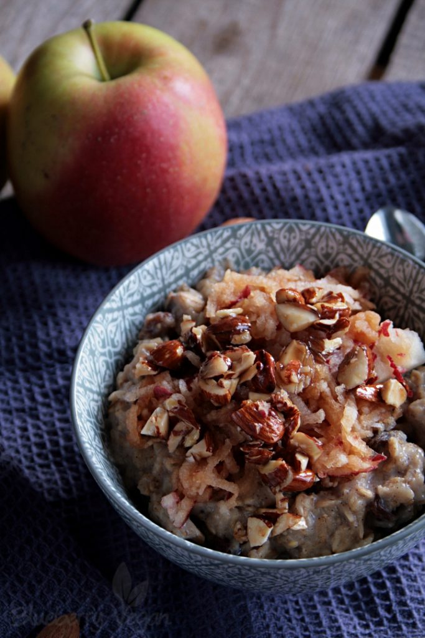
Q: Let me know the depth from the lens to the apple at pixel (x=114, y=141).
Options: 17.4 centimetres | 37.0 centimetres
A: 37.0 centimetres
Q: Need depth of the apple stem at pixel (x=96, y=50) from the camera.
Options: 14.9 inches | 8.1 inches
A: 14.9 inches
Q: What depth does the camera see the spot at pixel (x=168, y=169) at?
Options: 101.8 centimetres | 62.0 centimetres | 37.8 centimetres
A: 37.8 centimetres
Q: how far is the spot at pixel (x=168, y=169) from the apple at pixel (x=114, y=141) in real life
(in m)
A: 0.020 metres
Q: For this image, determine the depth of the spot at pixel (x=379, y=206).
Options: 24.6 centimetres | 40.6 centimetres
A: 40.6 centimetres
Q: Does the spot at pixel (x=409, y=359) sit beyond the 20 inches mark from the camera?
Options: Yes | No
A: No
